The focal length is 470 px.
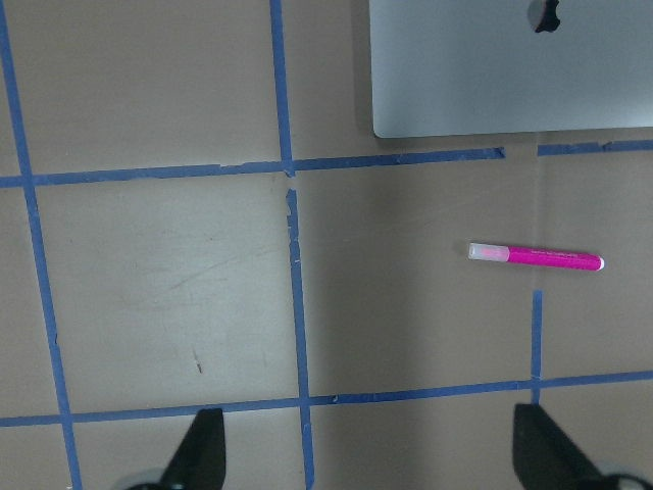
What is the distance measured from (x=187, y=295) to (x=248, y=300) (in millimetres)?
59

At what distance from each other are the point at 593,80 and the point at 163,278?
44.2 centimetres

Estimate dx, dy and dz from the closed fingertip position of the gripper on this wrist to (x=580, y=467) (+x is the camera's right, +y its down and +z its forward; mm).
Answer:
(46, -6, -50)

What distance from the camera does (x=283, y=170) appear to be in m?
0.444

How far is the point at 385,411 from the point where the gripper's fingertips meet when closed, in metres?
0.354

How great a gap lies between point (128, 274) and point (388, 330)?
0.260 metres

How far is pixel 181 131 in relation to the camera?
1.423ft

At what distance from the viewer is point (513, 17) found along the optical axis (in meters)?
0.421

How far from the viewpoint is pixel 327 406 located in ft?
1.603

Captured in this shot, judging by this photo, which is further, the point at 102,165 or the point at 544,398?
the point at 544,398

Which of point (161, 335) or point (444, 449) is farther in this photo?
point (444, 449)

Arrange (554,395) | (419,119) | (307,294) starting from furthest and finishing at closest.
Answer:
1. (554,395)
2. (307,294)
3. (419,119)

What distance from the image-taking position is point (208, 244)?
45.3 cm

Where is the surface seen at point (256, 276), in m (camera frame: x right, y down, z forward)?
(-0.071, 0.028, 0.461)

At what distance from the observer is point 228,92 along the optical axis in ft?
1.408

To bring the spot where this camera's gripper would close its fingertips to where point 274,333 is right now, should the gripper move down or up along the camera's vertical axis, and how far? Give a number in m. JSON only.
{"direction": "down", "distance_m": 0.029}

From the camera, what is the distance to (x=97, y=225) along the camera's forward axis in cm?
44.6

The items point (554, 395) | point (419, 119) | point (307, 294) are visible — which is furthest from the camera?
point (554, 395)

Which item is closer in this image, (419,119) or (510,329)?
(419,119)

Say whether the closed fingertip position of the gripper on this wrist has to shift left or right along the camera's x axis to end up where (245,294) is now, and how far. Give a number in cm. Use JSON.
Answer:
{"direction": "left", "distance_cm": 9.5}

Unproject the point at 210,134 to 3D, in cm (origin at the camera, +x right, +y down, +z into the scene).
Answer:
(-10.9, -10.4, 43.5)

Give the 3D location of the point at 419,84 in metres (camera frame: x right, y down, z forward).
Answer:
(0.082, -0.147, 0.428)

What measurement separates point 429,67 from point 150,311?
349 mm

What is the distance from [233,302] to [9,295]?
21.4cm

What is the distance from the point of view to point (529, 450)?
134mm

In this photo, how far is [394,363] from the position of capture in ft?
1.586

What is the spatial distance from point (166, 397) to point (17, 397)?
0.487ft
